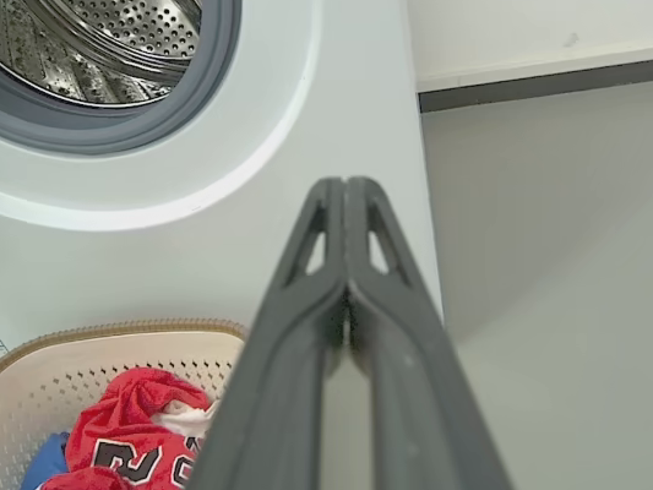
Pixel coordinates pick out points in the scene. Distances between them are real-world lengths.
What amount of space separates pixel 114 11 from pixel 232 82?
45.1 cm

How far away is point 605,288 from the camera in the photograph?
0.752 m

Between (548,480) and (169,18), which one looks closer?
(548,480)

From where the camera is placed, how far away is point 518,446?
2.047 feet

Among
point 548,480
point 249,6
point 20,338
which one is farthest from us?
point 20,338

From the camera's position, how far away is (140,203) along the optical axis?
24.66 inches

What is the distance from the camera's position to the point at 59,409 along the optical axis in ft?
2.242

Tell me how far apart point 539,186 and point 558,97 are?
11.63 inches

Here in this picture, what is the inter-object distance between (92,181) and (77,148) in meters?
0.039

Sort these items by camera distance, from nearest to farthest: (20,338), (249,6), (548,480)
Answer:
(249,6)
(548,480)
(20,338)

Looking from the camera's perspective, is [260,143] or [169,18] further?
[169,18]

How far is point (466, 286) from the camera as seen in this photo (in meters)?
0.803

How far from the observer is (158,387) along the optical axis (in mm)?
656

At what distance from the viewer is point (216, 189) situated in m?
0.598

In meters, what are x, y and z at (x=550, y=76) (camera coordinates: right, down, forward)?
(0.422, -0.318, 1.101)

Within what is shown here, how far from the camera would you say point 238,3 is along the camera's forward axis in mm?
487

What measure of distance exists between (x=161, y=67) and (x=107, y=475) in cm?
59.8

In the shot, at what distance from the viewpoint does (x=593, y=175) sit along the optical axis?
92.0 centimetres

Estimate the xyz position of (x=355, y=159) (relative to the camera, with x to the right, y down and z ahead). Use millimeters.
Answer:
(26, -79, 546)

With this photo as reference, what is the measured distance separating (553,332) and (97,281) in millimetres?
523

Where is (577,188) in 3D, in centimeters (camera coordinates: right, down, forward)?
(37.9, -8.8, 90.5)

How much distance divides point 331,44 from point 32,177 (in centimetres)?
34.6

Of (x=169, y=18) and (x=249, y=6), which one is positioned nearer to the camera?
(x=249, y=6)
